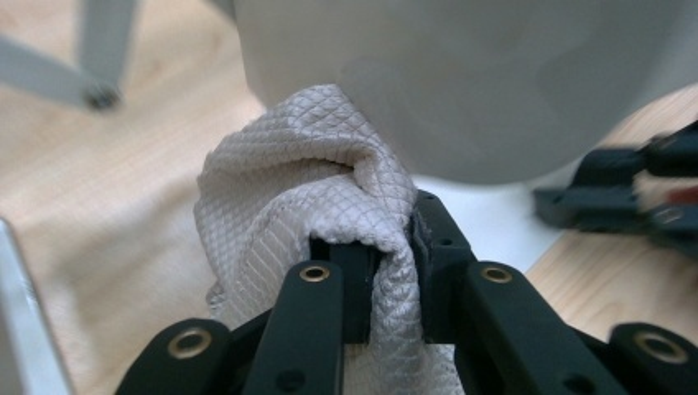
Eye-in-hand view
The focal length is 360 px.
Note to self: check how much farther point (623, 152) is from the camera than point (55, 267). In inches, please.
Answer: 1 inch.
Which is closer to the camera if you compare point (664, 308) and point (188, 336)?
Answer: Point (188, 336).
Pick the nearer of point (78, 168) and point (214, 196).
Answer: Point (214, 196).
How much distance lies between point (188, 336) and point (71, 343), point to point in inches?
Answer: 4 inches.
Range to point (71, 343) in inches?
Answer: 5 inches.
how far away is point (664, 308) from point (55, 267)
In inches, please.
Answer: 11 inches.
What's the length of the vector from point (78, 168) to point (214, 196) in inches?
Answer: 4 inches.
